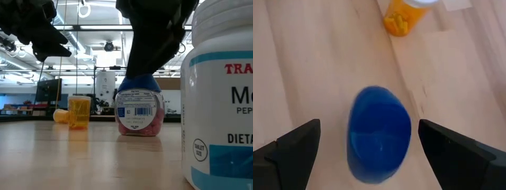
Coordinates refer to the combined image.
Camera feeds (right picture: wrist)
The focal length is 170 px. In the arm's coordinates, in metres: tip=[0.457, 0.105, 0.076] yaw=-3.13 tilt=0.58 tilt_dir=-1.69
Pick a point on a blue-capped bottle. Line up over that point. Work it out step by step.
Blue-capped bottle: at (379, 132)
Going straight down, the gripper lands at: (372, 124)
Offset right in the picture ≈ 0.004 m
Offset up in the picture ≈ -0.005 m
Picture right, in the arm's axes = (cos(yaw), sin(yaw)) = (cos(-3.13), sin(-3.13)) = (-1.000, -0.012)
Picture up, in the arm's axes = (-sin(yaw), cos(yaw)) = (0.012, -1.000)
Move = offset right * picture right + offset up * picture up = 0.004 * (-1.000, -0.012) + (-0.005) * (0.012, -1.000) = (-0.004, 0.005) m
Goal = tip + move = (0.457, 0.105) + (-0.004, 0.005) = (0.453, 0.110) m
Length of the move = sqrt((-0.004)^2 + 0.005^2) = 0.006 m
Lined up already (within 0.02 m)? 0.006 < 0.02, so yes
